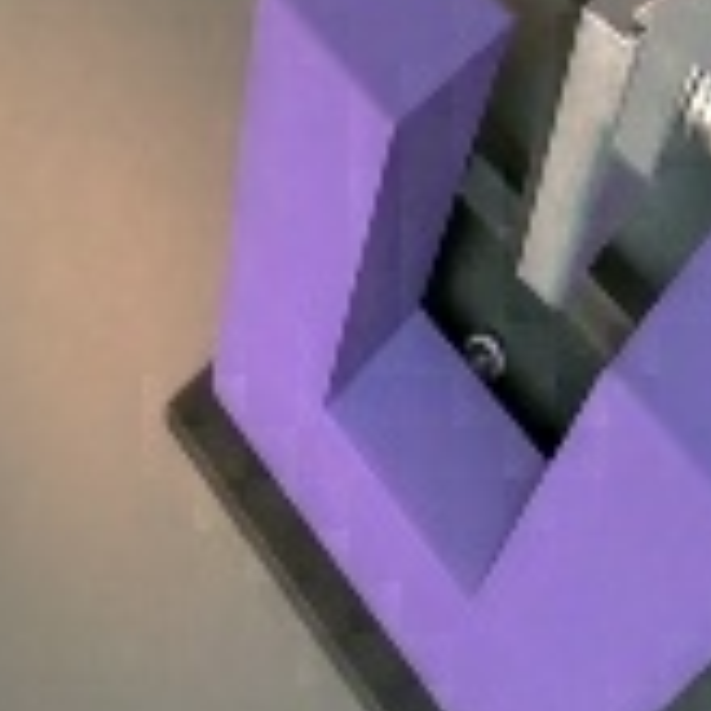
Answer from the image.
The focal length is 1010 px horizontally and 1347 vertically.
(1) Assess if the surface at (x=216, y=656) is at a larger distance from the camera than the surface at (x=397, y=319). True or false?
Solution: True.
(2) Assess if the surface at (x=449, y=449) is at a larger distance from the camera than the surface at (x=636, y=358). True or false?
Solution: True.
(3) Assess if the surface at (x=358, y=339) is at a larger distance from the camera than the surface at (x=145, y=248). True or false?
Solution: False.
